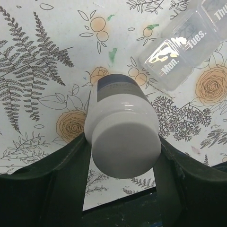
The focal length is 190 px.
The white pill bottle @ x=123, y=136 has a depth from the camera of 0.101 metres.
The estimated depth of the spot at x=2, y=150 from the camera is 0.192 metres.
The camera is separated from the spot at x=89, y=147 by 0.139 metres.
